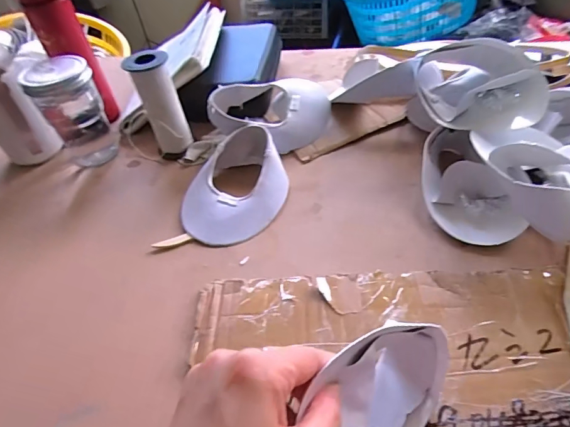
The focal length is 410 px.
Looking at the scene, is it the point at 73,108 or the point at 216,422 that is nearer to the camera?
the point at 216,422

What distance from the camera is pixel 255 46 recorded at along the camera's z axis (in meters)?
0.738

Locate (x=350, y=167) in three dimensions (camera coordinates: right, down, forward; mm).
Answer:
(89, -62, 554)

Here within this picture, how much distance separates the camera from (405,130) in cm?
60.4

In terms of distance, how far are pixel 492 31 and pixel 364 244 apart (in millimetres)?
1790

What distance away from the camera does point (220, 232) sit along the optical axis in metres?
0.495

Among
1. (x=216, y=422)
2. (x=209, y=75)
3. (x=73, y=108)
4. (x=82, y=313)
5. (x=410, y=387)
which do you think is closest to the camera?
(x=216, y=422)

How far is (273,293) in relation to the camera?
426 mm

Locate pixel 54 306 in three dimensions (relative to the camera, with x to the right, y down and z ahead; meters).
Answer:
(-0.243, 0.098, 0.451)

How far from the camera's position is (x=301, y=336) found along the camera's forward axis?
385 millimetres

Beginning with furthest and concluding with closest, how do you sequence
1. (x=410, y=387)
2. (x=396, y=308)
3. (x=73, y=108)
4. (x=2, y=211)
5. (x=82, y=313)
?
(x=2, y=211), (x=73, y=108), (x=82, y=313), (x=396, y=308), (x=410, y=387)

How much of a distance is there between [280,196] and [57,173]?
0.350 metres

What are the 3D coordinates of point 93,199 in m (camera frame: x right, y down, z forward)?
(-0.262, -0.019, 0.582)

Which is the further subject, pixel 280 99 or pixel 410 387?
pixel 280 99

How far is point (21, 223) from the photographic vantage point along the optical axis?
563mm

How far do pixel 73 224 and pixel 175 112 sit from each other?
200mm

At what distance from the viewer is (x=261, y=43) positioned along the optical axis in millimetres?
741

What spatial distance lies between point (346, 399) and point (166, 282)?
0.948 ft

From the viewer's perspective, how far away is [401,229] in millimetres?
476

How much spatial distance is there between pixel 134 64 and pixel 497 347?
521mm

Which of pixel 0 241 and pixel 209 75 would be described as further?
pixel 209 75

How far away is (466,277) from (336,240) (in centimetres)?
14.5

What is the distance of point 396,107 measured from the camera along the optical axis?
628mm
